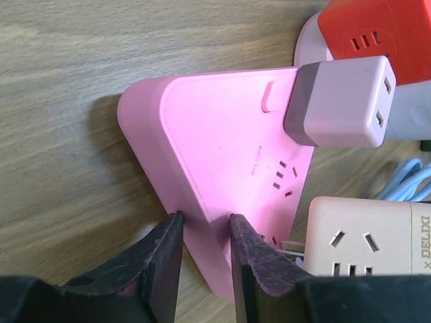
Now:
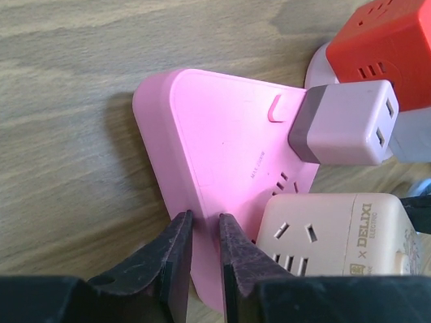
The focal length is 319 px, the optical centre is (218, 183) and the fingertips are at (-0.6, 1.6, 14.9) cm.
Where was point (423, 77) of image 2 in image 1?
[419, 49]
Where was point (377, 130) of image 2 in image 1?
[377, 112]
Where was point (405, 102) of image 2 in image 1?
[399, 76]
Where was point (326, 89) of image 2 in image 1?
[319, 68]
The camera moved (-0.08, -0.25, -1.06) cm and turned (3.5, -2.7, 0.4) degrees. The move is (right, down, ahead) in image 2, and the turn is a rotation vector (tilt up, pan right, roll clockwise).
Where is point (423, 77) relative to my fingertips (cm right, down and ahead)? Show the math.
In image 1: (419, 49)
Lens distortion: small
Corrected for the turn = (419, 49) rotated by (-3.5, 2.7, -0.4) degrees = (435, 66)
Shift in x = 435 − 423 = 12 px
Pixels from centre = 435 − 218 = 217 px
Depth = (focal length × move right − pixels from centre × move ahead) / shift = (319 × (-0.08) − 217 × (-1.06)) / 12 = (-25.52 − (-230.02)) / 12 = 204.5 / 12 = 17.0 cm
Right of the camera ≈ 11.1 cm
Down from the camera ≈ -5.8 cm
Offset = (right, down, depth) − fingertips = (11.1, -5.8, 17.0) − (-0.6, 1.6, 14.9) = (11.7, -7.4, 2.1) cm
Between the fingers? no
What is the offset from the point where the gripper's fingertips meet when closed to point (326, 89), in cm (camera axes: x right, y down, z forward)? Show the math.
In image 1: (319, 68)
Lens distortion: small
Corrected for the turn = (319, 68) rotated by (-3.5, 2.7, -0.4) degrees = (333, 87)
Shift in x = 333 − 326 = 7 px, too small to triangulate
Depth by eye ≈ 18.3 cm
Right of the camera = (x − centre x) × depth / focal length = (326 − 218) × 18.3 / 319 = 6.2 cm
Down from the camera = (y − centre y) × depth / focal length = (89 − 183) × 18.3 / 319 = -5.4 cm
Offset = (right, down, depth) − fingertips = (6.2, -5.4, 18.3) − (-0.6, 1.6, 14.9) = (6.8, -7.0, 3.4) cm
Between the fingers? no
